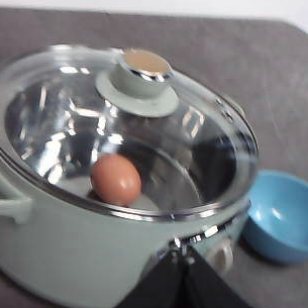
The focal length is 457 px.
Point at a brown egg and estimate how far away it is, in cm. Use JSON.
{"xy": [115, 179], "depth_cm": 41.3}
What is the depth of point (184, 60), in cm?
83.2
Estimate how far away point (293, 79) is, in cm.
91.4
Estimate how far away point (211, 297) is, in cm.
9.8
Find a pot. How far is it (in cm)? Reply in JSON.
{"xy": [85, 229], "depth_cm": 31.4}
